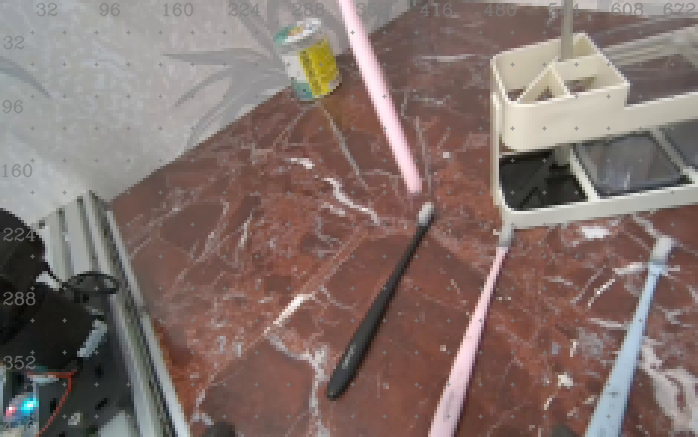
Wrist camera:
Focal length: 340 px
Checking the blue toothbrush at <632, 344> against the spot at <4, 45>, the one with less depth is the blue toothbrush at <632, 344>.
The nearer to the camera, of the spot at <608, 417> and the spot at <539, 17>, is the spot at <608, 417>.
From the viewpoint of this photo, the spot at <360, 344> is 26 centimeters away.
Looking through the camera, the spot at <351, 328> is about 28 centimeters away.
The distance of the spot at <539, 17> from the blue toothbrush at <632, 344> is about 52 centimeters.
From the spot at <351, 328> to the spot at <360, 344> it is 2 centimeters.
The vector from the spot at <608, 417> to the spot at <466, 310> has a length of 11 centimeters.
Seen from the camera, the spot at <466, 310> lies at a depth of 26 centimeters.
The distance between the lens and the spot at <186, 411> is 28 centimeters.
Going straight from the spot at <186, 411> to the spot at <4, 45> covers 51 centimeters.
